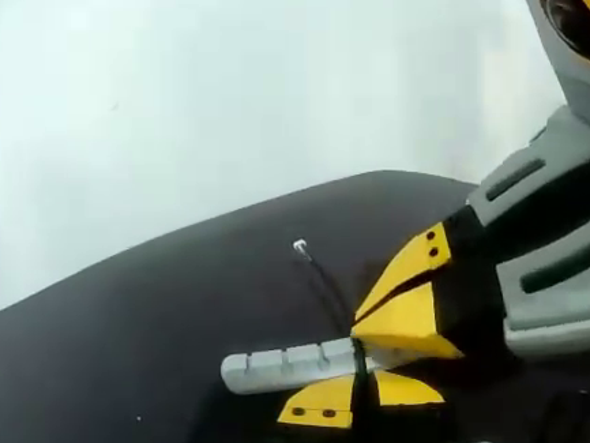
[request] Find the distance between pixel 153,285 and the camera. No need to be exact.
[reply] 22cm, roughly.
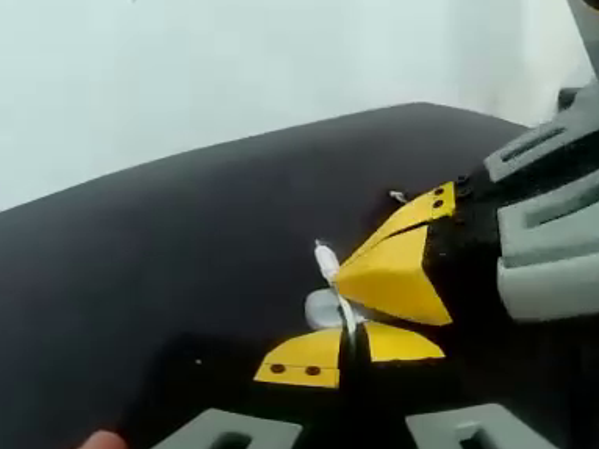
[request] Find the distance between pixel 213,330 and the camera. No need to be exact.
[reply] 13cm, roughly.
